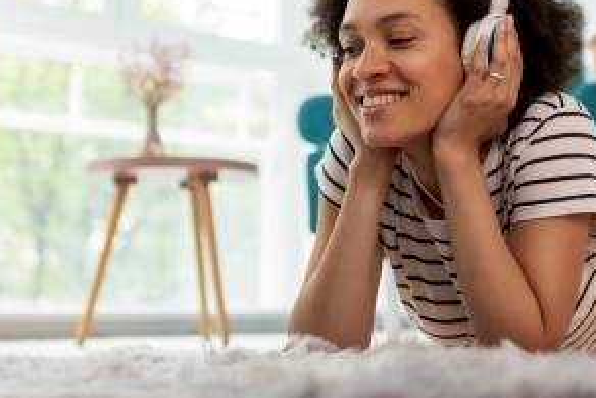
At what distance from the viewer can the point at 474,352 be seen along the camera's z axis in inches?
37.0

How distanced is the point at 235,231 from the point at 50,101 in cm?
89

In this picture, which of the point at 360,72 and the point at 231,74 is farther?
the point at 231,74

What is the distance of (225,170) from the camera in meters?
3.03

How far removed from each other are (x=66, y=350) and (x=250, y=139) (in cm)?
190

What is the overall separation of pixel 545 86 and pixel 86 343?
1.85m

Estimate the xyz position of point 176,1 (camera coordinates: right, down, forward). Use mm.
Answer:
(-450, -738, 4189)

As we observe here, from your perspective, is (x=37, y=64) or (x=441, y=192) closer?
(x=441, y=192)

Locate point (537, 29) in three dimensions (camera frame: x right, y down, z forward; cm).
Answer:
(31, -22, 142)

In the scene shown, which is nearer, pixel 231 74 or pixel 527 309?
pixel 527 309

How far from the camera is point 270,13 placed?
4456mm

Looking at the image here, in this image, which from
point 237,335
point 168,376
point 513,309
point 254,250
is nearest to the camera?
point 168,376

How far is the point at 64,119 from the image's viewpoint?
3.95m

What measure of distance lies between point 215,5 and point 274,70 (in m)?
0.34

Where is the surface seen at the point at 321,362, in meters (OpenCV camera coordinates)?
(0.02, 0.15, 1.02)

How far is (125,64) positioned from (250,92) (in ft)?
2.88

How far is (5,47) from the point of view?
376 cm

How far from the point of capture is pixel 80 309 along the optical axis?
3.83 metres

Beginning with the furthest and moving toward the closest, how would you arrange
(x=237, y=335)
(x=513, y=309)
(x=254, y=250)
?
1. (x=254, y=250)
2. (x=237, y=335)
3. (x=513, y=309)

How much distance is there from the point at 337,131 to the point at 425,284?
24 cm

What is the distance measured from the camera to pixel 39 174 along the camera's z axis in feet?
12.8

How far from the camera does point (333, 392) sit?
2.42ft

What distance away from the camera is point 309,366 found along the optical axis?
96cm
